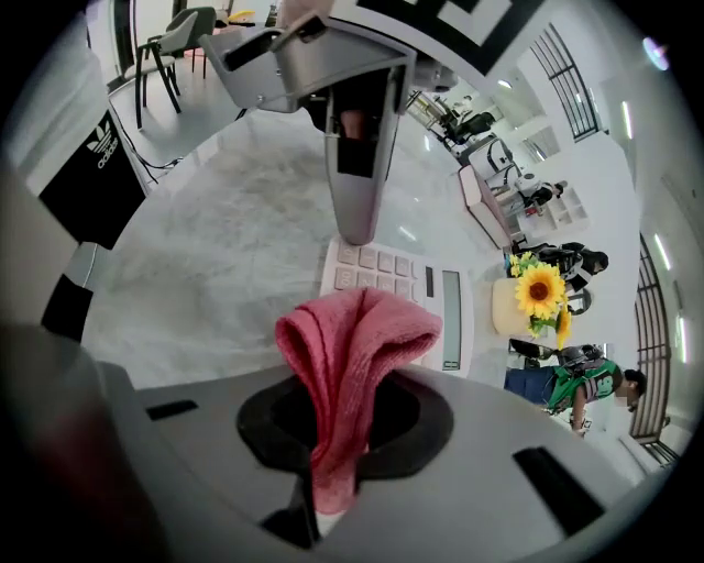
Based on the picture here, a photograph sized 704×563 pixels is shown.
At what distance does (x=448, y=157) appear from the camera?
0.37m

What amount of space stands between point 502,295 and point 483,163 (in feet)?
12.62

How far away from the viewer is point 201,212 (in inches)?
3.67

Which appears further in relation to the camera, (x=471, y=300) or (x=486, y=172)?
(x=486, y=172)

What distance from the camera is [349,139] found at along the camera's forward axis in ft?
0.20

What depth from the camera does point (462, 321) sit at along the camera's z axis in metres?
0.14

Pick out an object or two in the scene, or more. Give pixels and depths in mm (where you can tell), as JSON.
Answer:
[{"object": "calculator", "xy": [406, 287], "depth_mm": 139}, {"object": "folded red cloth", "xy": [354, 352]}]

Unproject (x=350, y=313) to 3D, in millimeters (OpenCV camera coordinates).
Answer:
(0, 24, 99)

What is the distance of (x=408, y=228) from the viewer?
0.638 ft

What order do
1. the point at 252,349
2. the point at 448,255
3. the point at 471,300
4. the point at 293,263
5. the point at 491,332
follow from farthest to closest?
the point at 491,332 > the point at 448,255 > the point at 471,300 > the point at 293,263 > the point at 252,349

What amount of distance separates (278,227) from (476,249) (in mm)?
366

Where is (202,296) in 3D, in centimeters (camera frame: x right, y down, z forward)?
(-9.5, 1.4, 8.6)

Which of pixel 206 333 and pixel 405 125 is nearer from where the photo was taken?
pixel 206 333

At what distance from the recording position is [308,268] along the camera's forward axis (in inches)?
4.93

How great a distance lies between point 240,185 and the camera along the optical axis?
11.1 cm

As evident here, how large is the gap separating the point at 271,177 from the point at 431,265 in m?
0.17

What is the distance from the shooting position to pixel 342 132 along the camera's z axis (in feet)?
0.20

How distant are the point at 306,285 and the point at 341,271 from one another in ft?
0.09
